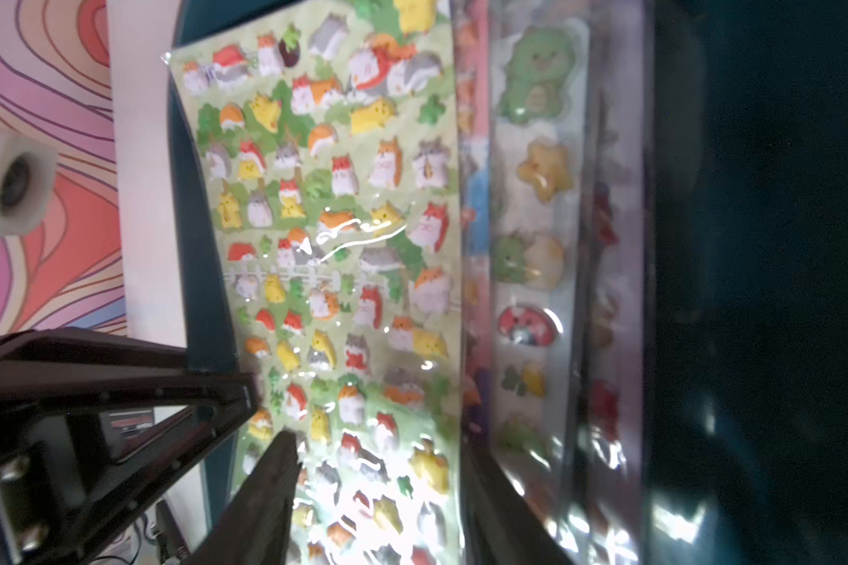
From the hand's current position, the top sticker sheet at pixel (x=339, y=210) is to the left.
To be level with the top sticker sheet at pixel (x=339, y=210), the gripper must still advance 0.044 m.
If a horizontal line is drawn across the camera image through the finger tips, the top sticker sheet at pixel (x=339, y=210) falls above it.
